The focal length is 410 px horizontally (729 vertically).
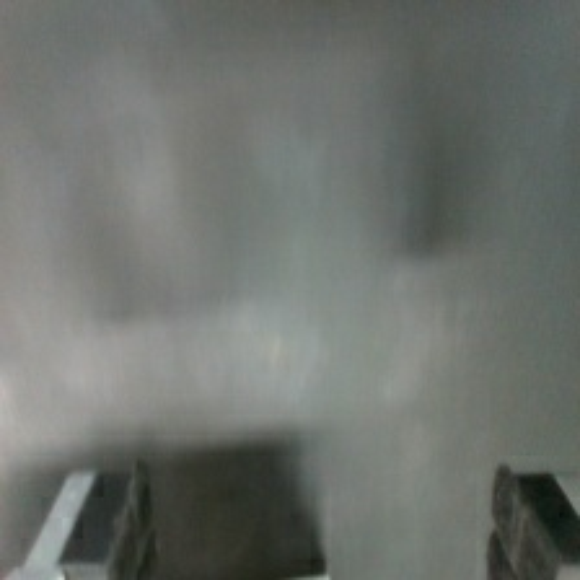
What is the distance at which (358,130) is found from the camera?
91 mm

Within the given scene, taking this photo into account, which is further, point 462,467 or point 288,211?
point 462,467

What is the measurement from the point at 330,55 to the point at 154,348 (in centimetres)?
5.7

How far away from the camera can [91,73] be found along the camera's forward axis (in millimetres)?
82

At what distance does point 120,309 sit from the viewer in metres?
0.096

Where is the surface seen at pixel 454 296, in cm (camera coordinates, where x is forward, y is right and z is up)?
(10.5, 4.1, -0.2)

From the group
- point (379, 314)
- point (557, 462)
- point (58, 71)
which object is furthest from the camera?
point (557, 462)

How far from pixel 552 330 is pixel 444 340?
0.031 meters

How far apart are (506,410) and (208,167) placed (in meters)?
0.091

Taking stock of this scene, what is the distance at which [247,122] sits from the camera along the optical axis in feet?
0.287

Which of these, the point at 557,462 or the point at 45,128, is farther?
the point at 557,462

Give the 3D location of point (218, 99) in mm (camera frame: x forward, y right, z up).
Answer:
(86, -16, 22)

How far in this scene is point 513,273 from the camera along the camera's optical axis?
10.5 cm

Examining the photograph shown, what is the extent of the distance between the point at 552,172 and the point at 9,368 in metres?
0.132

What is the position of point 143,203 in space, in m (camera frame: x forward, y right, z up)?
(0.090, -0.033, 0.010)

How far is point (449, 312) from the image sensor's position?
106mm

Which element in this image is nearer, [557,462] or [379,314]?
[379,314]

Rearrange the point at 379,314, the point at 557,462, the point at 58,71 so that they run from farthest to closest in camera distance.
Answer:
the point at 557,462 → the point at 379,314 → the point at 58,71

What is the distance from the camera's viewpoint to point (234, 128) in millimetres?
88

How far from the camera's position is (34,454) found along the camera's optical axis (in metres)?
0.104

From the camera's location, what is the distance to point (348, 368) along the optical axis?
4.24 inches

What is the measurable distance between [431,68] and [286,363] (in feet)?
0.170

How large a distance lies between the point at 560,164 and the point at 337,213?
54 millimetres
